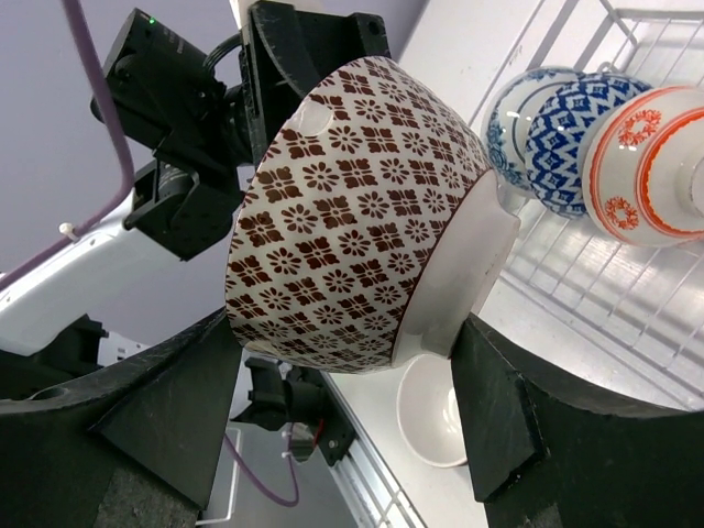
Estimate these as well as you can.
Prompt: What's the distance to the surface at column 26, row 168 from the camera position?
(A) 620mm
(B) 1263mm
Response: A

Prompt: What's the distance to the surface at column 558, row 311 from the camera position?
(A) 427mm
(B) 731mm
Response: A

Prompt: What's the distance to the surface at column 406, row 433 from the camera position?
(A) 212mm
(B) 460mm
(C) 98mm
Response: B

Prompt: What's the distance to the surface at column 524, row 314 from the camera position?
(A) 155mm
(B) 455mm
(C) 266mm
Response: B

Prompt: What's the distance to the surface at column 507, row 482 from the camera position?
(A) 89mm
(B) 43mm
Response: A

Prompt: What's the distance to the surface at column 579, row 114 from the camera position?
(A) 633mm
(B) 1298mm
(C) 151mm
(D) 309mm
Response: D

